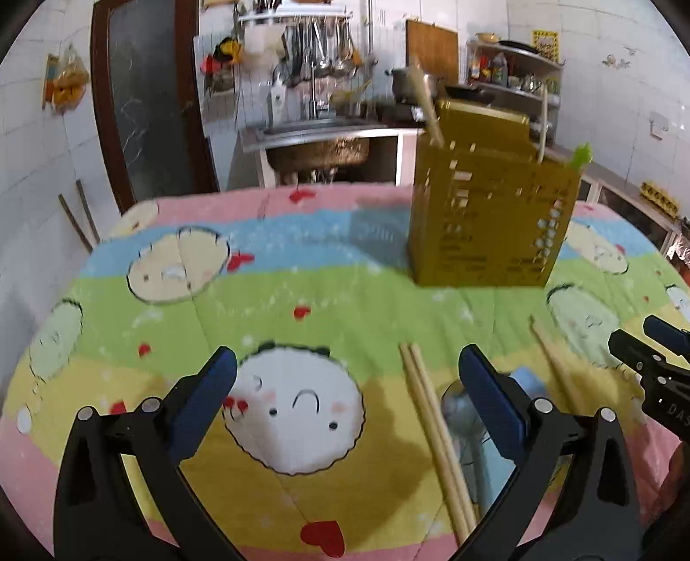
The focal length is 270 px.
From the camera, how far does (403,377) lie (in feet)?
0.577

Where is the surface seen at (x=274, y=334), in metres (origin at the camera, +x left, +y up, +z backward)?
(0.055, -0.042, -0.204)

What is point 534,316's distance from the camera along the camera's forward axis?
20.4cm

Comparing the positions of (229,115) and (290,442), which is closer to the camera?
(290,442)

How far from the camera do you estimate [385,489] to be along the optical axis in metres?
0.117

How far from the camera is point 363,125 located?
3.373 ft

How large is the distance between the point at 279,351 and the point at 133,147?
158.4cm

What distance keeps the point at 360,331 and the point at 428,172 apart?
135 mm

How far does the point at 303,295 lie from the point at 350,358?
7.5cm

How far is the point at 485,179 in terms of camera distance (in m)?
0.178

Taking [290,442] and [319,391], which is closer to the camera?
[290,442]

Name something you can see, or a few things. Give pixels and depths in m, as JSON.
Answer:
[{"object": "holder", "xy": [493, 213], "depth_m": 0.195}]

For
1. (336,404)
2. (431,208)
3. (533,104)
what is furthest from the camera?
(533,104)

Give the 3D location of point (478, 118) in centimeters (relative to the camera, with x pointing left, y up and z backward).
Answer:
(-13.0, 15.7, -20.8)

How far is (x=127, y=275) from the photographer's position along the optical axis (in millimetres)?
247

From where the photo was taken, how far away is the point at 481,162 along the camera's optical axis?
0.560ft

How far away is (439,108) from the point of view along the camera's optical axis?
209 millimetres

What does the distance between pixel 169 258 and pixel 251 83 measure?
129.1 centimetres
